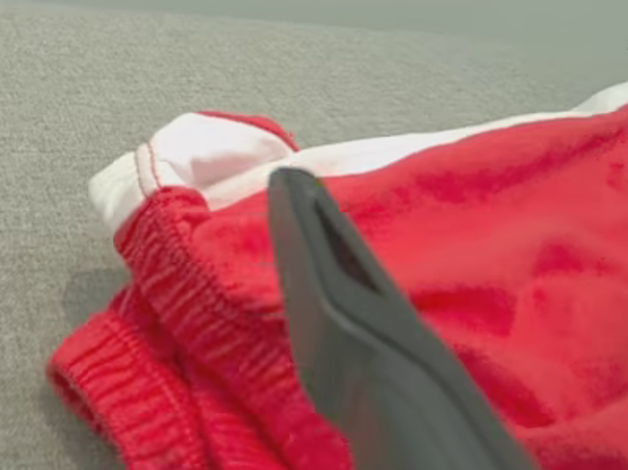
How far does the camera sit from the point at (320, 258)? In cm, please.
approx. 8.8 centimetres
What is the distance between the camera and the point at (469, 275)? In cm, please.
approx. 16.0 centimetres
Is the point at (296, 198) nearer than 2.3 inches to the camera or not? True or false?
false
